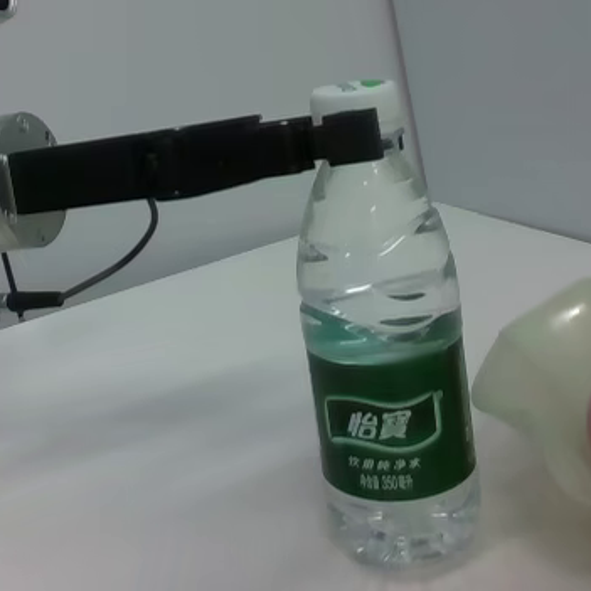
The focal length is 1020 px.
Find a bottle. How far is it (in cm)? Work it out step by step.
Location: (378, 280)
Opposite edges: (303, 332), (460, 316)
Size in pixels = √((460 - 303)² + (332 - 316)²) = 158 px
Actual size ≈ 5.9 cm
Distance from the camera = focal length · actual size / size in pixels = 1020 · 5.9 / 158 = 38.1 cm
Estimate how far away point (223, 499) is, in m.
0.467
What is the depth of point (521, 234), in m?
0.737
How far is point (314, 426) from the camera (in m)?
0.517
